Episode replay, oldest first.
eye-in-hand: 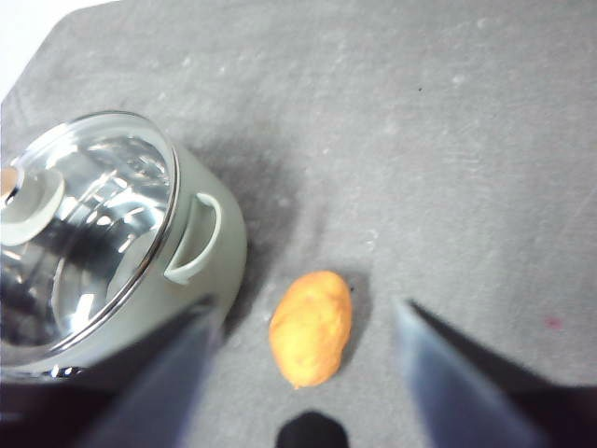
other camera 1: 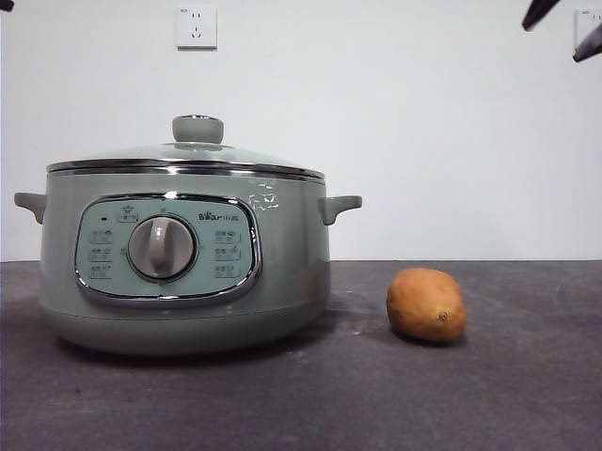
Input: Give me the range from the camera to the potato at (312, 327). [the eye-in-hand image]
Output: 32.6 centimetres
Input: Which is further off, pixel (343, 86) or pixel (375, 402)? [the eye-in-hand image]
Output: Pixel (343, 86)
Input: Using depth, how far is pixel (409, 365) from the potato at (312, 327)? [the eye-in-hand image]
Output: 21.7 centimetres
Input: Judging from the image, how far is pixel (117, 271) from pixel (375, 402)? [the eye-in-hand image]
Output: 31.6 centimetres
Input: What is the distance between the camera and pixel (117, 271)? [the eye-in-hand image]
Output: 47.7 centimetres
